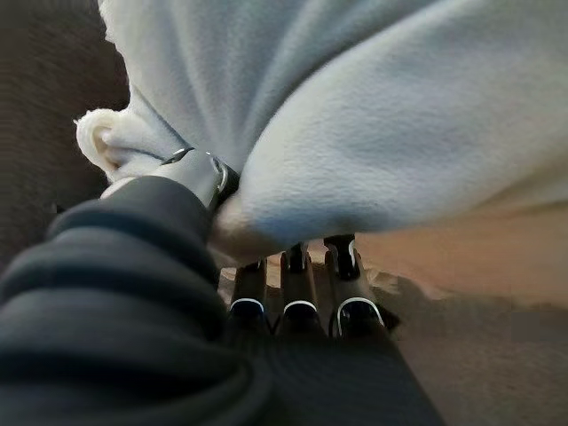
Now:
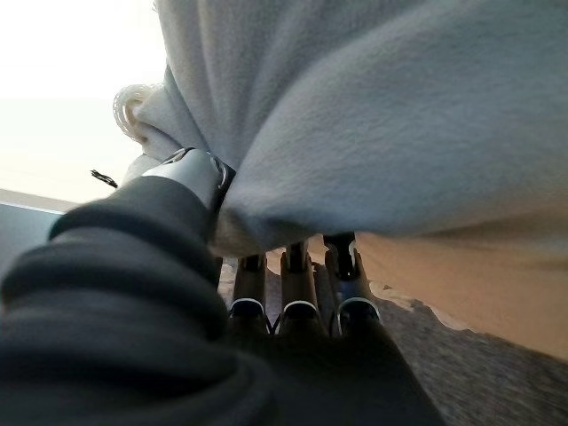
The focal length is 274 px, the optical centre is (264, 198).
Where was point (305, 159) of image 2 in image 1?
moved
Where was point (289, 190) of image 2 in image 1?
moved
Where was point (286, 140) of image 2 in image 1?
moved
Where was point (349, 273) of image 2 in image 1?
on the gripper
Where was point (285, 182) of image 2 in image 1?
moved
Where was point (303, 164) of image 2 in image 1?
moved
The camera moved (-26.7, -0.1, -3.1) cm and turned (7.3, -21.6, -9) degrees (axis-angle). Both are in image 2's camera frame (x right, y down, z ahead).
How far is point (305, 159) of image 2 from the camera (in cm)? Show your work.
In image 1: it moved, so can't triangulate
Estimated depth: about 7.7 cm
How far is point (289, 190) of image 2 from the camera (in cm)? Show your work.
In image 1: it moved, so can't triangulate
Estimated depth: about 7.8 cm
